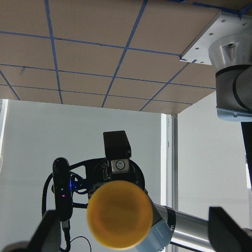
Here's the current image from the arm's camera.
**Question:** Looking at this frame, how far are the fingertips from the cap at (119, 215)? I need it in cm. Answer in a sentence.
**Answer:** The Euclidean distance from the gripper fingertips to the cap at (119, 215) is 0.9 centimetres.

